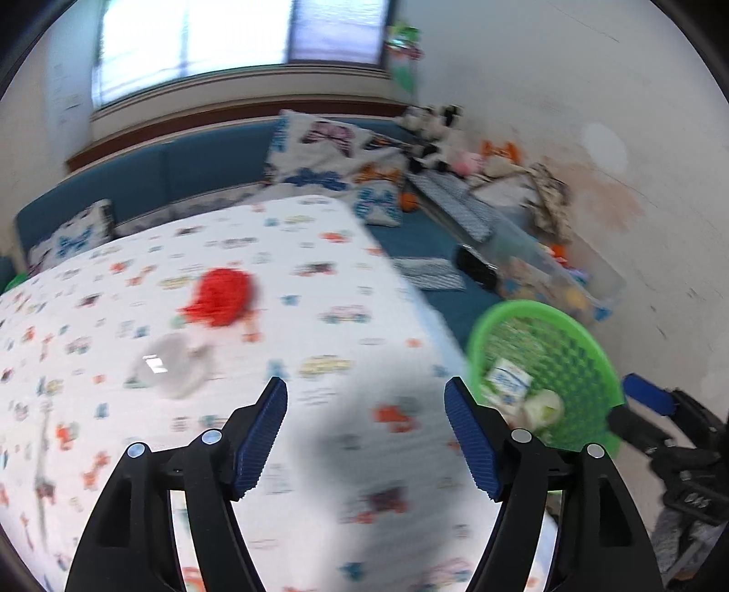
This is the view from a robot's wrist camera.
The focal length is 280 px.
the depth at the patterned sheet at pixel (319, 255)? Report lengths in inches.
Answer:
about 15.1 in
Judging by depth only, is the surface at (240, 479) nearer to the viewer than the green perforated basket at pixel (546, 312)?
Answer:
yes
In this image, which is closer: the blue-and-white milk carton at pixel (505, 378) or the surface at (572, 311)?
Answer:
the blue-and-white milk carton at pixel (505, 378)
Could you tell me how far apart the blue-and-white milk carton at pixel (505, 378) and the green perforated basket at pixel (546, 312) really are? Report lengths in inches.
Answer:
about 4.6 in
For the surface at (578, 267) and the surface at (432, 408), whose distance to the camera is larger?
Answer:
the surface at (578, 267)
